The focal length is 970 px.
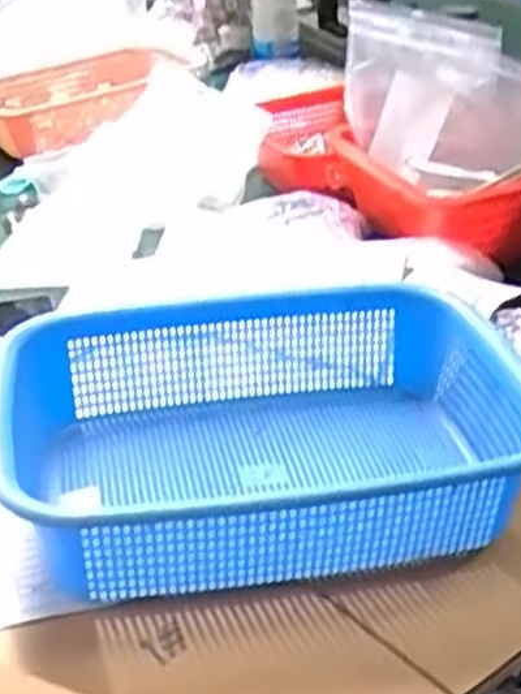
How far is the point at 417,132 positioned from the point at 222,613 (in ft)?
1.826

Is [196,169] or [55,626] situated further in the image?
[196,169]

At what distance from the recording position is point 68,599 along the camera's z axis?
1.578 ft

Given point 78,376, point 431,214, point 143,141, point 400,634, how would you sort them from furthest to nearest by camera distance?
point 143,141, point 431,214, point 78,376, point 400,634

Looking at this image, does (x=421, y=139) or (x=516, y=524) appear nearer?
(x=516, y=524)

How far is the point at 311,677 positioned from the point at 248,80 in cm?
101.0

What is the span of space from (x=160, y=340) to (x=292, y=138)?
521mm

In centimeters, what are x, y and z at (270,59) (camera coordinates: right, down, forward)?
(1.3, -38.2, 133.4)

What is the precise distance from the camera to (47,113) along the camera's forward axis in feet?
3.739

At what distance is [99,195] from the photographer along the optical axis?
41.82 inches

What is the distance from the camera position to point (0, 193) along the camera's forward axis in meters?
1.110

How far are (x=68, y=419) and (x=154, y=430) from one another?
0.176ft

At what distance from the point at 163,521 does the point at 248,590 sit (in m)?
0.072

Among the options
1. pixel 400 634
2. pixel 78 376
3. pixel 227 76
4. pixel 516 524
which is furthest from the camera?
pixel 227 76

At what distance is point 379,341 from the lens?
0.628m

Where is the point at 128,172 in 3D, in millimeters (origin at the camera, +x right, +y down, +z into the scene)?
(-141, -185, 1058)

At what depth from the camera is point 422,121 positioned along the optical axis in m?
0.885

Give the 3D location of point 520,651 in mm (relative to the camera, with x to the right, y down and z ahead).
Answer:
(123, 144, 449)

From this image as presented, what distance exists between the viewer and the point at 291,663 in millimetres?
447

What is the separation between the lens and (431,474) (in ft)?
1.474

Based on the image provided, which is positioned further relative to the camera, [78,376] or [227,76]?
[227,76]

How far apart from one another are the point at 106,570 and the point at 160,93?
2.380 ft

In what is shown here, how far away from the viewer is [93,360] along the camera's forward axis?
1.971ft
